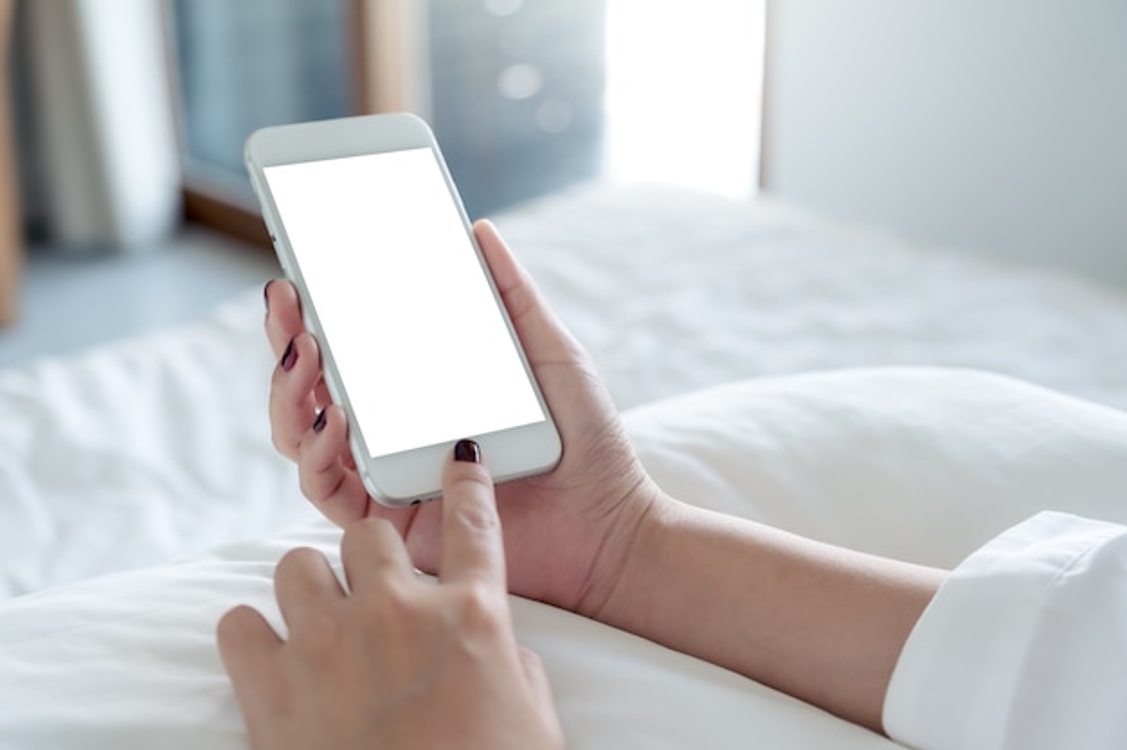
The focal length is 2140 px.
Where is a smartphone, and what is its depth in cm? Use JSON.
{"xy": [400, 301], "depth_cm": 70.8}
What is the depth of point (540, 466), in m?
0.674
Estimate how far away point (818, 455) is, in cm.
71.8
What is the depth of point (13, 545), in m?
0.796
